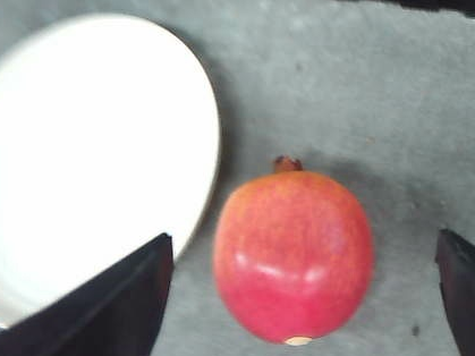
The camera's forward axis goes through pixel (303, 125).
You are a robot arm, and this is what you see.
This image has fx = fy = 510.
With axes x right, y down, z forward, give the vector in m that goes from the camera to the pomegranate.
[-0.005, 0.053, 0.215]

